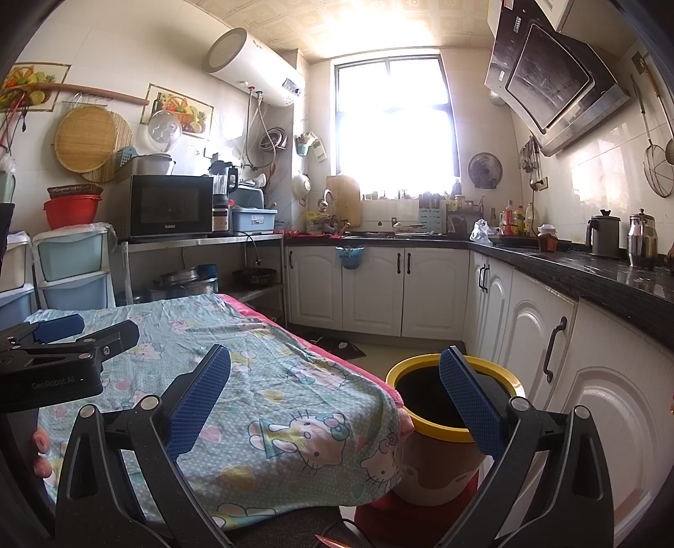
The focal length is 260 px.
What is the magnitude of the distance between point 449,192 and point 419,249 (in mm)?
769

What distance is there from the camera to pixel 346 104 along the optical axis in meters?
2.193

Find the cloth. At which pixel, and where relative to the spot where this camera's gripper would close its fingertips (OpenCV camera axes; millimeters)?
(253, 392), offset (-119, 131, 205)

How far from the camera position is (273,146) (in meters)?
1.847

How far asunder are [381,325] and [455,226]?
3.153ft

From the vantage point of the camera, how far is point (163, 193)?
86.9 cm

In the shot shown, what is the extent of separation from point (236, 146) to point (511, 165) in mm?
2257

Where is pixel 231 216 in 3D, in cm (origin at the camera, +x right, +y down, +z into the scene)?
(-57.7, -33.6, 134.1)

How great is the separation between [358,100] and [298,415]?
2698 mm

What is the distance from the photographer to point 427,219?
1.958m

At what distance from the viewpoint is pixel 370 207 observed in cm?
217.1

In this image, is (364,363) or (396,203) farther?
(396,203)

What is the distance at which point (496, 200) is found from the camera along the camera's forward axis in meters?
1.726

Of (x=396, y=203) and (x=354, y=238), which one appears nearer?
(x=354, y=238)

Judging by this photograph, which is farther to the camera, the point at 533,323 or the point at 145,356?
the point at 533,323

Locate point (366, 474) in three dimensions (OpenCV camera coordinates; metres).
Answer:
(0.042, 0.262, 0.269)

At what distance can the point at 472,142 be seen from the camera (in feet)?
5.737

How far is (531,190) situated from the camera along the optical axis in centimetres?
143.5

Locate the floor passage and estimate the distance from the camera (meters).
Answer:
(371,350), 1.686 meters
